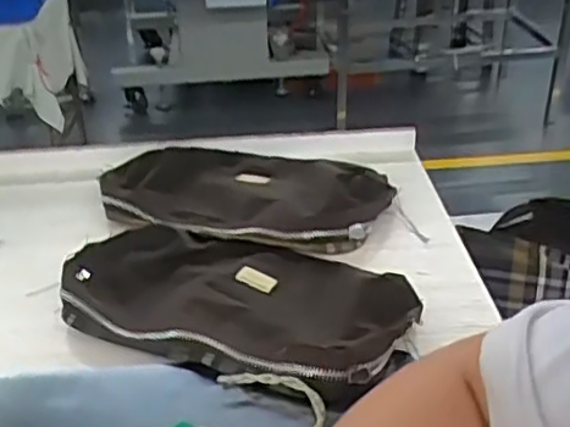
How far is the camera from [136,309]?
52.7cm

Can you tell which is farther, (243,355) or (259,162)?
(259,162)

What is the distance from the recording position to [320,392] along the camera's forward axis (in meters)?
0.43

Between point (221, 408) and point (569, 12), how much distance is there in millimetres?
1822

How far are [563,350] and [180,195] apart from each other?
430mm

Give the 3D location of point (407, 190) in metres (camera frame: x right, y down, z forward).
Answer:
(0.108, -0.020, 0.666)

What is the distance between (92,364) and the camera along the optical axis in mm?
489

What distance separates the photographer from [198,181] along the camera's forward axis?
0.69 meters

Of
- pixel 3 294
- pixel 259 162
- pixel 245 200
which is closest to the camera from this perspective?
pixel 3 294

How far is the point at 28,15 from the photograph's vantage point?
2.12 meters

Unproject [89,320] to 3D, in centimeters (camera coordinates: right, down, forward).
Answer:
(-13.4, 7.3, 50.6)

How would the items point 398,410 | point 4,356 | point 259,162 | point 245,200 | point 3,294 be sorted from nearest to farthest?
point 398,410 → point 4,356 → point 3,294 → point 245,200 → point 259,162

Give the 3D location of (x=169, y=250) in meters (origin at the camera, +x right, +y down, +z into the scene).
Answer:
(-0.092, 0.029, 0.588)

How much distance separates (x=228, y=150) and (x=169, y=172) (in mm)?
79

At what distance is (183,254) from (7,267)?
0.14 m

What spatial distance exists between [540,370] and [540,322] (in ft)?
0.09

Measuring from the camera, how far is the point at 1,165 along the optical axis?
0.77 metres

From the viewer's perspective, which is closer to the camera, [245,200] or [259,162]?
[245,200]

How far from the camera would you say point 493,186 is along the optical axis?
2187 mm

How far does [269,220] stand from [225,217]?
0.04 meters

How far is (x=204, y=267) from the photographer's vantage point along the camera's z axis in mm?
572

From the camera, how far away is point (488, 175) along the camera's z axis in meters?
2.17
